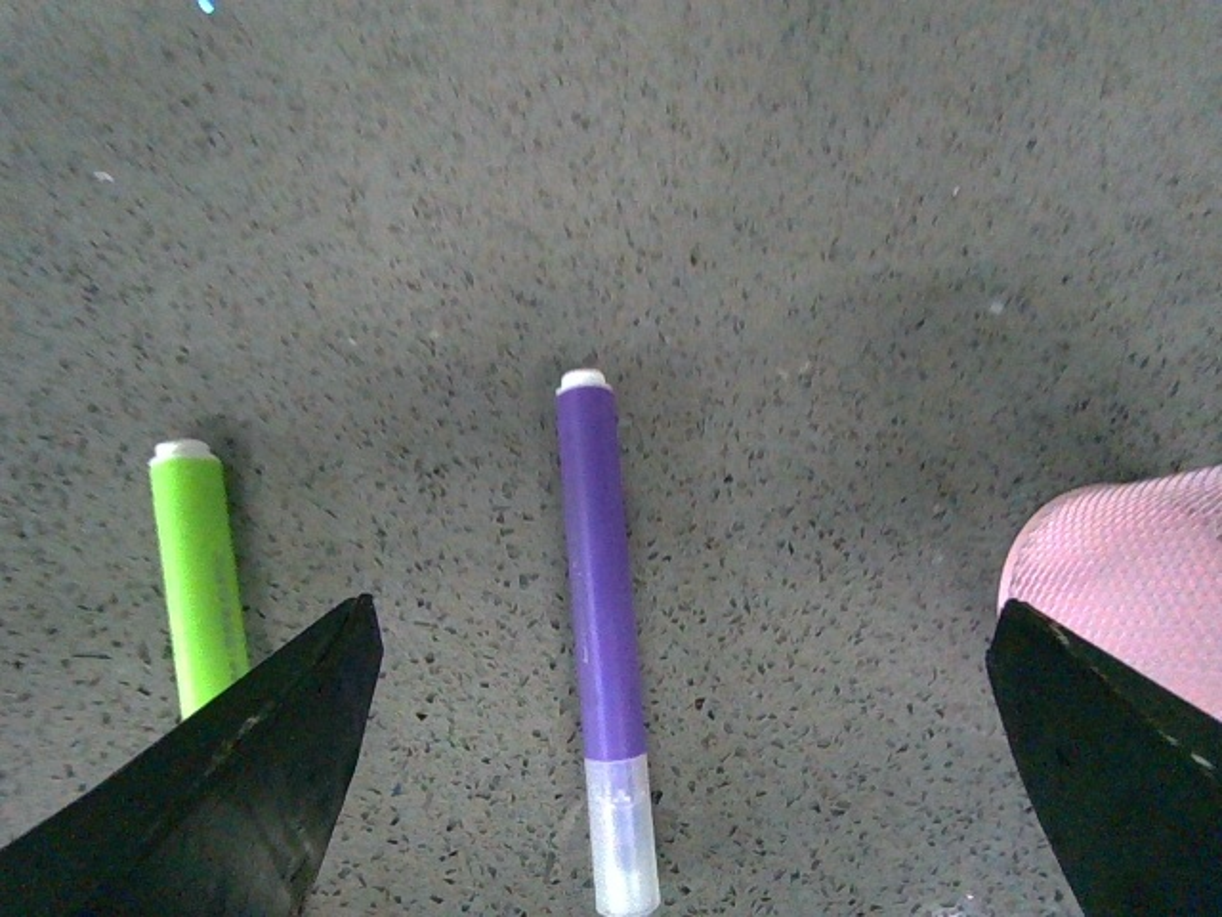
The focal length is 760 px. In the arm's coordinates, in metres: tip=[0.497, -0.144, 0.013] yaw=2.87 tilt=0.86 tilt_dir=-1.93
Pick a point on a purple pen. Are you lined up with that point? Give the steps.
Purple pen: pixel (600, 577)
Going straight down, the gripper lands at: (605, 675)
Gap right in the picture ≈ -0.002 m
Gap up in the picture ≈ 0.023 m
Picture right, in the arm's axes = (cos(yaw), sin(yaw)) = (cos(2.87), sin(2.87)) = (-0.963, 0.268)
Picture up, in the arm's axes = (-sin(yaw), cos(yaw)) = (-0.268, -0.963)
Move = gap right · picture right + gap up · picture up = -0.002 · (-0.963, 0.268) + 0.023 · (-0.268, -0.963) = (-0.004, -0.023) m
New position = tip + move = (0.497, -0.144) + (-0.004, -0.023) = (0.493, -0.167) m
Distance to move = √((-0.004)² + (-0.023)²) = 0.023 m
Lined up (within 0.02 m)? 0.023 ≥ 0.02, so no
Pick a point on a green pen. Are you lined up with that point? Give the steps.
Green pen: pixel (184, 469)
Going straight down, the gripper lands at: (605, 675)
Gap right in the picture ≈ -0.100 m
Gap up in the picture ≈ 0.044 m
Picture right, in the arm's axes = (cos(yaw), sin(yaw)) = (cos(2.87), sin(2.87)) = (-0.963, 0.268)
Picture up, in the arm's axes = (-sin(yaw), cos(yaw)) = (-0.268, -0.963)
Move = gap right · picture right + gap up · picture up = -0.100 · (-0.963, 0.268) + 0.044 · (-0.268, -0.963) = (0.085, -0.069) m
New position = tip + move = (0.497, -0.144) + (0.085, -0.069) = (0.582, -0.213) m
Distance to move = √(0.085² + (-0.069)²) = 0.109 m
Lined up (within 0.02 m)? 0.109 ≥ 0.02, so no
